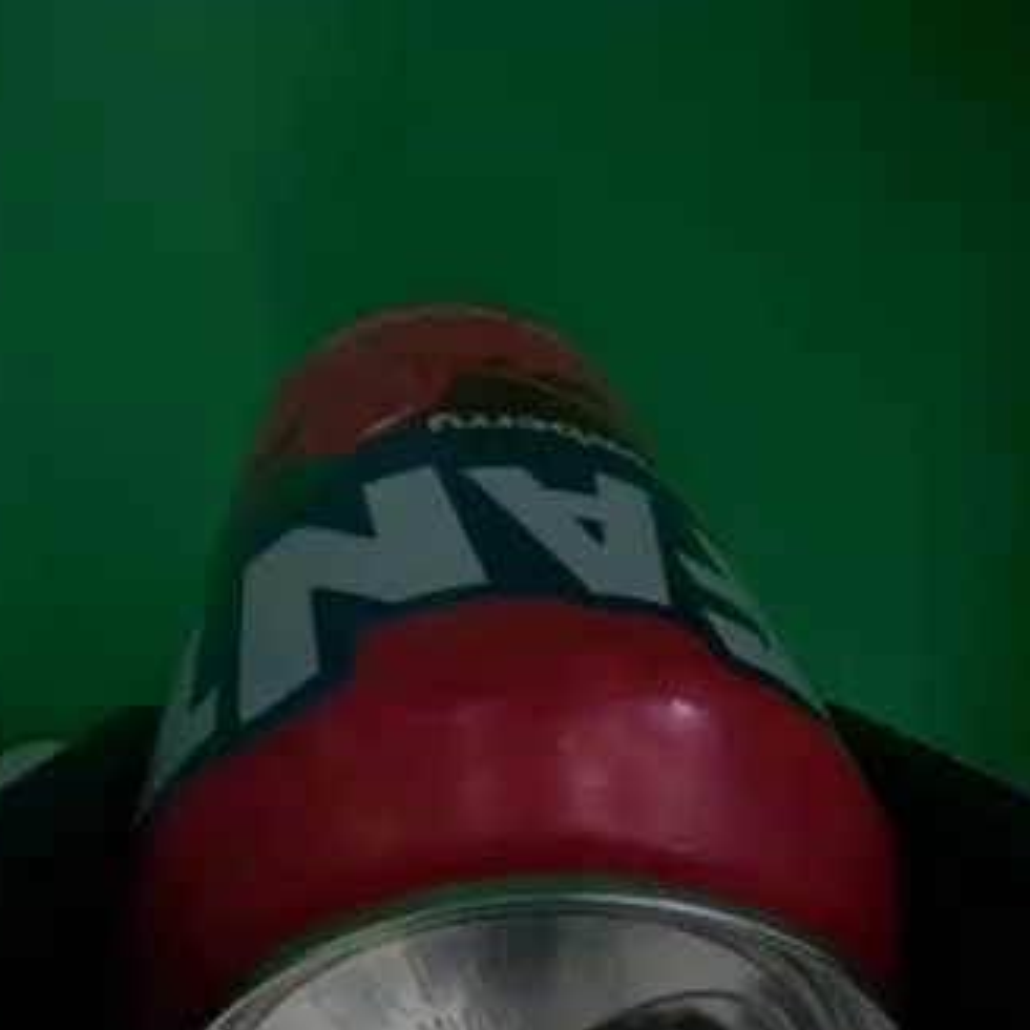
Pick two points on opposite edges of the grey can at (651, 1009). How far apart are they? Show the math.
Physical size ≈ 4.5 cm
Endpoints: (228, 1009), (880, 1009)
Size in the image = 880 - 228 = 652 px
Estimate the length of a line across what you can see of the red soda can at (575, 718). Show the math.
Physical size ≈ 5.4 cm
Endpoints: (164, 720), (822, 717)
Size in the image = √((822 - 164)² + (720 - 717)²) = 658 px
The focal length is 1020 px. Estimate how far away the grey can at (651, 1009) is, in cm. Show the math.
Depth = focal length × physical size / size in the image = 1020 × 4.5 / 652 = 7.0 cm
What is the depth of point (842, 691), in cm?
27.5
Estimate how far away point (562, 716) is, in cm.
7.1
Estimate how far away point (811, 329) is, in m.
0.24
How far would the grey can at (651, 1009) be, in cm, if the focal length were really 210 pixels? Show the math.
Depth = focal length × physical size / size in the image = 210 × 4.5 / 652 = 1.4 cm
